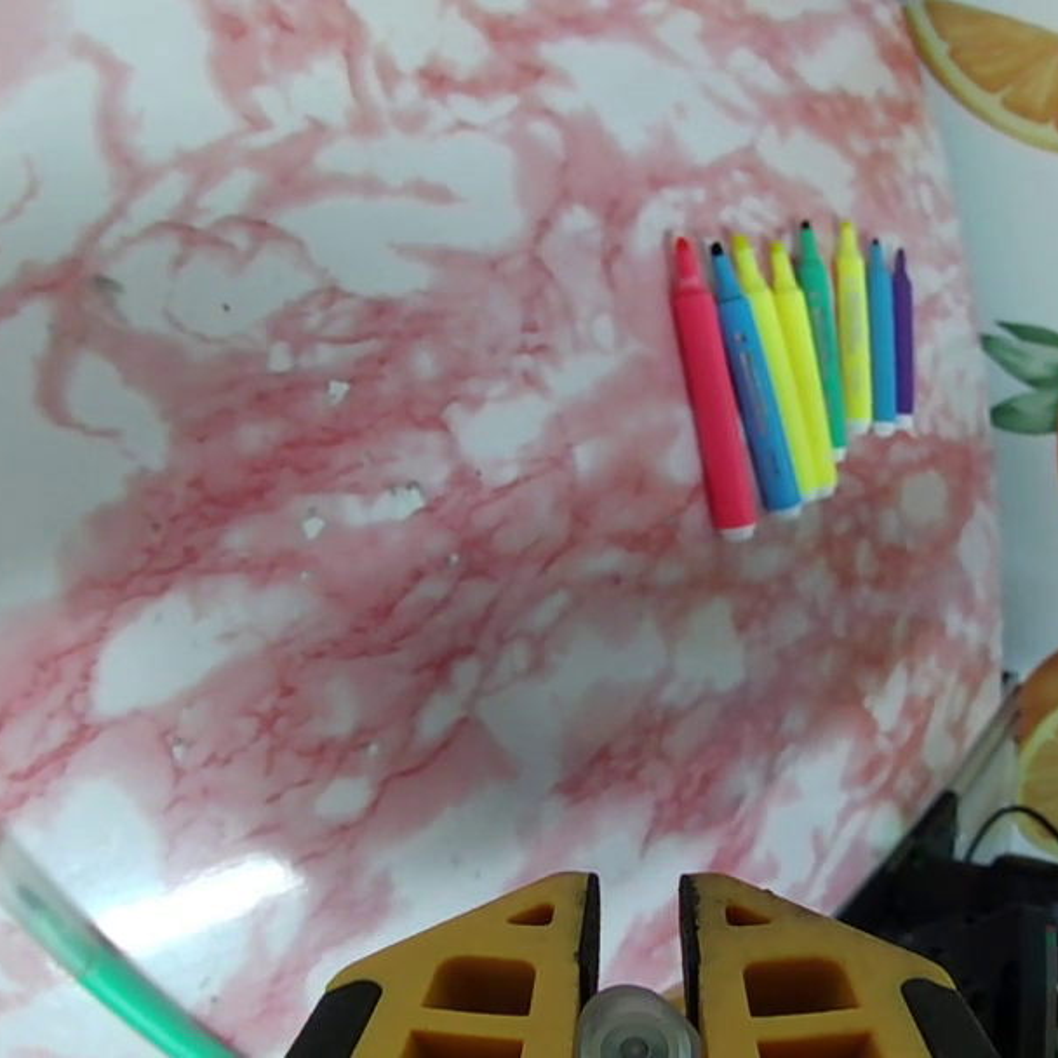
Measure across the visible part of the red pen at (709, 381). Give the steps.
Real size ≈ 12.4 cm
Edge pixels: (683, 237), (738, 538)
Apparent size = sqrt((738 - 683)^2 + (538 - 237)^2) = 306 px
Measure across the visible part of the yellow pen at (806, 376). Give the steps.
Real size ≈ 12.0 cm
Edge pixels: (777, 242), (831, 491)
Apparent size = sqrt((831 - 777)^2 + (491 - 242)^2) = 255 px
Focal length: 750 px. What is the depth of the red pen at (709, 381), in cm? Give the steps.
Depth = focal length * real size / apparent size = 750 * 12.4 / 306 = 30.4 cm
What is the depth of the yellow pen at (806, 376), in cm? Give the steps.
Depth = focal length * real size / apparent size = 750 * 12.0 / 255 = 35.3 cm
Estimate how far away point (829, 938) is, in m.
0.070
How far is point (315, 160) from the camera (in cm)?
17.4
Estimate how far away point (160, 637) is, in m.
0.150
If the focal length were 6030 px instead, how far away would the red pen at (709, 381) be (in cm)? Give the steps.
Depth = focal length * real size / apparent size = 6030 * 12.4 / 306 = 244.4 cm
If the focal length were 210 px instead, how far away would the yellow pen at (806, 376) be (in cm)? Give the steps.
Depth = focal length * real size / apparent size = 210 * 12.0 / 255 = 9.9 cm
